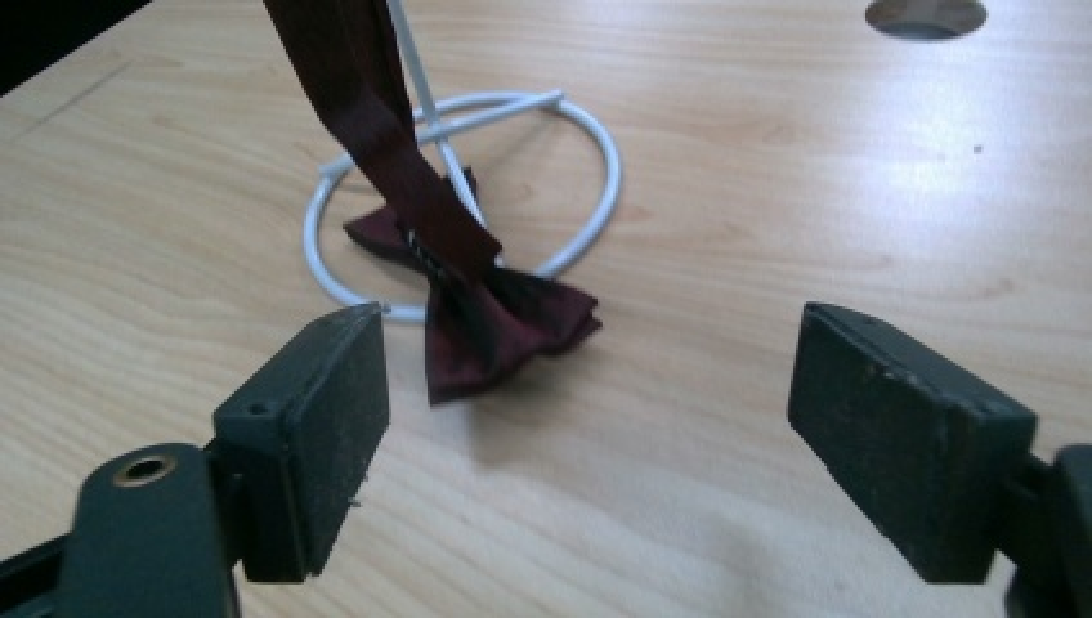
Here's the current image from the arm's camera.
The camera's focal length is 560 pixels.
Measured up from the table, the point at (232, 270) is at 0.0 centimeters.
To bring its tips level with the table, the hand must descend 6.1 centimeters.
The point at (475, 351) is 1.7 centimeters above the table.
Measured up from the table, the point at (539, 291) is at 1.6 centimeters.
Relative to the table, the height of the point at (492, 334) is 2.3 centimeters.
